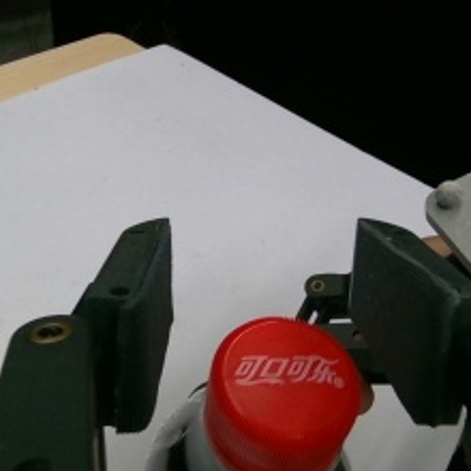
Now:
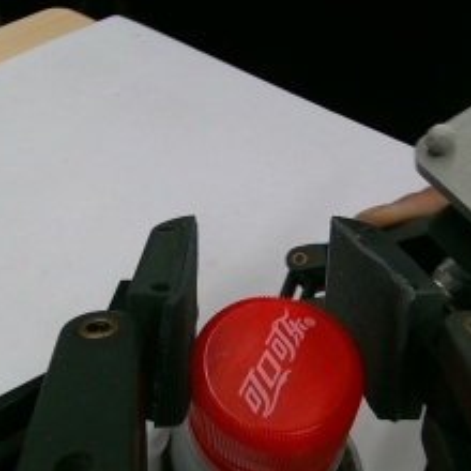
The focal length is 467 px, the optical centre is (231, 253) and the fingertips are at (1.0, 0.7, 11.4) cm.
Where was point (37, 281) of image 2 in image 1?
[66, 290]
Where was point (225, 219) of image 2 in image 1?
[250, 246]
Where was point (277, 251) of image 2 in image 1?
[297, 278]
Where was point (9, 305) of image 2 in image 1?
[39, 309]
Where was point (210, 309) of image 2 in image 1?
[231, 325]
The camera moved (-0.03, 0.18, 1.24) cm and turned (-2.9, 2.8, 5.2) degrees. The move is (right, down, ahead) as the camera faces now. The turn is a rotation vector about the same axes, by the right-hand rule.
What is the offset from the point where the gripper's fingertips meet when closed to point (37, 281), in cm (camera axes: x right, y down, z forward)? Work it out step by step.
In image 1: (66, 290)
Lens distortion: small
With the camera's turn undone = (66, 290) rotated by (2.9, -2.8, -5.2) degrees = (44, 283)
Disparity in x = 44 - 37 = 7 px, too small to triangulate
Depth ≈ 31.4 cm
Right of the camera = (x - centre x) * depth / focal length = (37 - 231) * 31.4 / 467 = -13.0 cm
Down from the camera = (y - centre y) * depth / focal length = (281 - 253) * 31.4 / 467 = 1.9 cm
From the fingertips = (right, down, depth) - fingertips = (-13.0, 1.9, 31.4) - (1.0, 0.7, 11.4) = (-14.0, 1.2, 20.0) cm
Would the fingertips close on that exact spot? no
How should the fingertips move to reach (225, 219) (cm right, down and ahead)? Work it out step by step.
In image 1: (250, 246)
Lens distortion: small
With the camera's turn undone = (250, 246) rotated by (2.9, -2.8, -5.2) degrees = (225, 222)
Disparity in y = 222 - 219 = 3 px, too small to triangulate
Depth ≈ 37.5 cm
Right of the camera = (x - centre x) * depth / focal length = (225 - 231) * 37.5 / 467 = -0.5 cm
Down from the camera = (y - centre y) * depth / focal length = (219 - 253) * 37.5 / 467 = -2.7 cm
From the fingertips = (right, down, depth) - fingertips = (-0.5, -2.7, 37.5) - (1.0, 0.7, 11.4) = (-1.5, -3.4, 26.1) cm
Would the fingertips close on that exact spot? no
